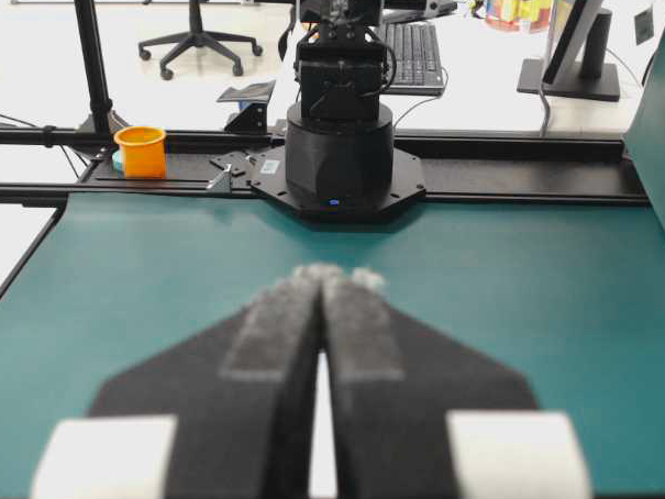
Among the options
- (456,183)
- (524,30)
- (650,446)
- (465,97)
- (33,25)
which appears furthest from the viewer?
(33,25)

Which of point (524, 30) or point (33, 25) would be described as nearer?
point (524, 30)

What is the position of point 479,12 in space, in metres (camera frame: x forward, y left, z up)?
(1.668, -0.342, 0.551)

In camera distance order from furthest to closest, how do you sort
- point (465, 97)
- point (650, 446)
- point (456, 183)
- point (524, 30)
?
point (524, 30) → point (465, 97) → point (456, 183) → point (650, 446)

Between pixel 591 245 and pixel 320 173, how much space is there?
0.296 meters

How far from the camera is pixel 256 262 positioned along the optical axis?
28.26 inches

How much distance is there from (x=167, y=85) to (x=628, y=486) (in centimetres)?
288.1

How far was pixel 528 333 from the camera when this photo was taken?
61.8 centimetres

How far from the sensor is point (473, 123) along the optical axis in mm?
1064

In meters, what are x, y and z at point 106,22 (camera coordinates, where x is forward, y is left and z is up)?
(3.914, 1.235, 1.239)

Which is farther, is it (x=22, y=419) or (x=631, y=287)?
(x=631, y=287)

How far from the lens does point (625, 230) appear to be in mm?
783

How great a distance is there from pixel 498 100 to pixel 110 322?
0.767m

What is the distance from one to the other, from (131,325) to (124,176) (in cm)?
30.6

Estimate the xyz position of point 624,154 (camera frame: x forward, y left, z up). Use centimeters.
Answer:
(92.7, -37.9, 12.3)

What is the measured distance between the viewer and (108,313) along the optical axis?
637 millimetres

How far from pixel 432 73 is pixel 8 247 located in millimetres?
796

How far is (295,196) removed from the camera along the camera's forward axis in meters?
0.789

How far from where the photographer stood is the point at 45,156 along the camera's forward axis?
98.4cm

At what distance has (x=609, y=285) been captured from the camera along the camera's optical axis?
0.686 meters

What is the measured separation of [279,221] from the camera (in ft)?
2.591

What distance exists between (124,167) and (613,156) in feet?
2.036

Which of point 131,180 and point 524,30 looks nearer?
point 131,180
